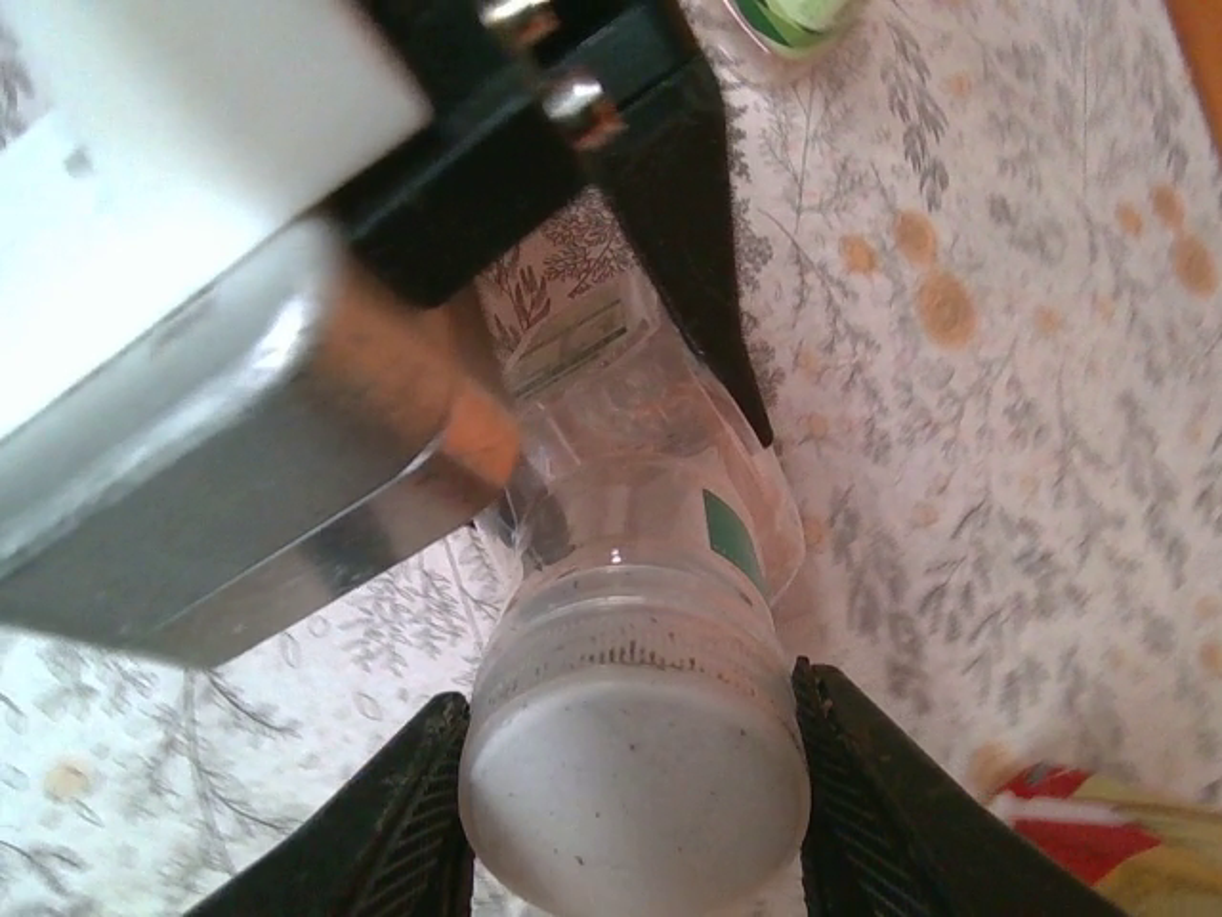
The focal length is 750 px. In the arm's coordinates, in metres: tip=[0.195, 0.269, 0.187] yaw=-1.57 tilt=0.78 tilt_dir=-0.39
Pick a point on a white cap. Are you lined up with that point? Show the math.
White cap: at (631, 767)
Going straight down, the gripper lands at: (629, 714)
Error right in the image ≈ -0.007 m
Error up in the image ≈ -0.004 m
Image right, in the arm's axes = (cos(yaw), sin(yaw)) = (cos(-1.57), sin(-1.57)) = (0.001, -1.000)
Image up, in the arm's axes = (-sin(yaw), cos(yaw)) = (1.000, 0.001)
Move = error right × image right + error up × image up = -0.007 × (0.001, -1.000) + (-0.004) × (1.000, 0.001) = (-0.004, 0.007) m
Target = tip + move = (0.195, 0.269) + (-0.004, 0.007) = (0.191, 0.276) m
Distance to move = √((-0.004)² + 0.007²) = 0.008 m
Lined up (within 0.02 m)? 0.008 < 0.02, so yes
